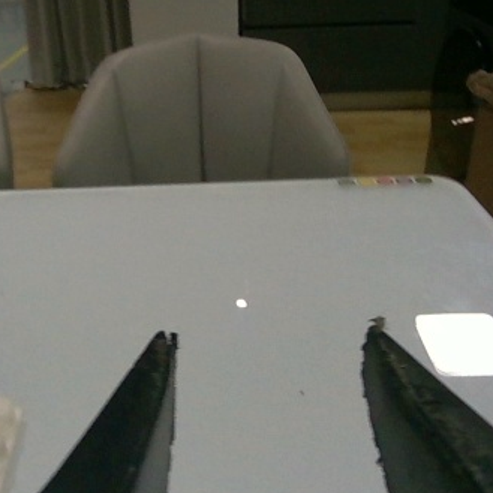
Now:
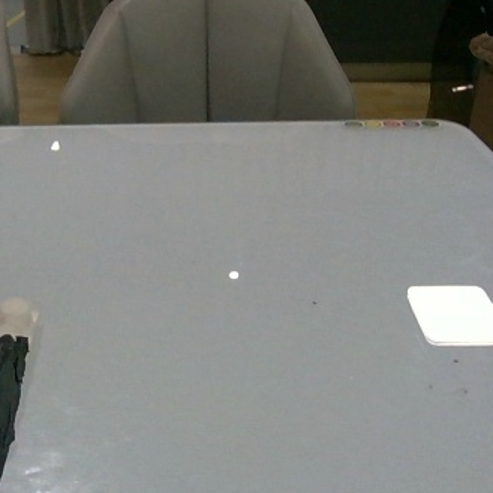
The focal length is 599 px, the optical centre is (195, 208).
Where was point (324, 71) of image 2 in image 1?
[316, 126]
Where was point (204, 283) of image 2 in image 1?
[191, 370]
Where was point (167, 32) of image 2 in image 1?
[159, 90]
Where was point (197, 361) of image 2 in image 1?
[180, 462]
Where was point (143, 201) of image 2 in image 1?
[132, 275]
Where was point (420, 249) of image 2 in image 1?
[410, 326]
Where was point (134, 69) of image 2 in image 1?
[127, 127]
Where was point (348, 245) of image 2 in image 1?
[337, 322]
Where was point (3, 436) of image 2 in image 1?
on the gripper
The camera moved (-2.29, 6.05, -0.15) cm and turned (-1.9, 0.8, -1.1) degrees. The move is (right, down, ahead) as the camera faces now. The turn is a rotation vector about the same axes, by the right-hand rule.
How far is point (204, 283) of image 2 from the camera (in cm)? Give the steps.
Match in image 1: (191, 370)
Lens distortion: small
With the camera's turn undone = (191, 370) rotated by (1.9, -0.8, 1.1) degrees = (180, 349)
Disparity in y = 349 − 283 = 66 px
Pixels from centre = 349 − 208 = 141 px
Depth = (focal length × move down − pixels from centre × move ahead) ÷ disparity = (599 × 6.05 − 141 × (-0.15)) ÷ 66 = (3623.95 − (-21.15)) ÷ 66 = 3645.1 ÷ 66 = 55.2 cm
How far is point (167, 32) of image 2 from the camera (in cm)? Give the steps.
Match in image 1: (159, 90)
Lens distortion: small
With the camera's turn undone = (159, 90) rotated by (1.9, -0.8, 1.1) degrees = (153, 68)
Disparity in y = 68 − 32 = 36 px
Pixels from centre = 68 − 208 = -140 px
Depth = (focal length × move down − pixels from centre × move ahead) ÷ disparity = (599 × 6.05 − (-140) × (-0.15)) ÷ 36 = (3623.95 − 21) ÷ 36 = 3602.95 ÷ 36 = 100.1 cm
